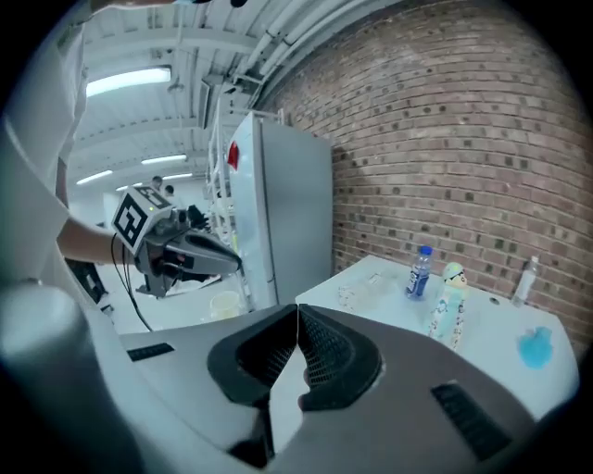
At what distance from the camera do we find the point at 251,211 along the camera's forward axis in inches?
26.07

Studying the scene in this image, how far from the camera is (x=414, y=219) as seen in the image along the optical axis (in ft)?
1.929

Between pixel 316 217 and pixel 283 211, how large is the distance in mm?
246

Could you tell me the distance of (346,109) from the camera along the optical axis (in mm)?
697

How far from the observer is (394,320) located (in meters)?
0.359

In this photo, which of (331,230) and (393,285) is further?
(331,230)

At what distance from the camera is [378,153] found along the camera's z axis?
65.0 centimetres

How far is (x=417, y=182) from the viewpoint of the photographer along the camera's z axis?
53.6 centimetres

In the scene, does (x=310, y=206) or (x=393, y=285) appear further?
(x=310, y=206)

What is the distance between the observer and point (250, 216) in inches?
26.89

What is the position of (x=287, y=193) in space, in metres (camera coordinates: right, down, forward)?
(-0.051, -0.215, 0.687)

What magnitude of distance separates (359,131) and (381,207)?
48.3cm

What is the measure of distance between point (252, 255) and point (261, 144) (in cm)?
59.9

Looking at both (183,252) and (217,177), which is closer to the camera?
(183,252)

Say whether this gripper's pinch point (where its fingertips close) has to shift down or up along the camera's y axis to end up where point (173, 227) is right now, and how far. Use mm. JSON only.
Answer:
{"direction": "up", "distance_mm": 67}

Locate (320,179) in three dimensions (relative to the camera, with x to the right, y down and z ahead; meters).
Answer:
(0.134, -0.349, 0.808)

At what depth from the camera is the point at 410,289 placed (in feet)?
1.387

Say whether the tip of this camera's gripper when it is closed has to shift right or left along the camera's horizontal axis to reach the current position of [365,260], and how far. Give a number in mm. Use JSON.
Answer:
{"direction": "right", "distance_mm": 405}

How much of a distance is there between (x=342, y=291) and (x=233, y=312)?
1130mm

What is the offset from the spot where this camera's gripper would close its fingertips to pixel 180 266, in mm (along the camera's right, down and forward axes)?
(-150, -14, 47)

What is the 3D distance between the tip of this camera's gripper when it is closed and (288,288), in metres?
0.770

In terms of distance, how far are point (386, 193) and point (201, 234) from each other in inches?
32.85

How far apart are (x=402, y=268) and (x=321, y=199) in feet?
2.004

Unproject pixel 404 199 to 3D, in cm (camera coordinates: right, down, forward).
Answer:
(54.7, -19.2, 60.9)

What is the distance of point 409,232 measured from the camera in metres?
0.623

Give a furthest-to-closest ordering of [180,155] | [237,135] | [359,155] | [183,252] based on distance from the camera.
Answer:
1. [180,155]
2. [359,155]
3. [237,135]
4. [183,252]

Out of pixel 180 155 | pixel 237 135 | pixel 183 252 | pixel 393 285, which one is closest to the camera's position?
pixel 183 252
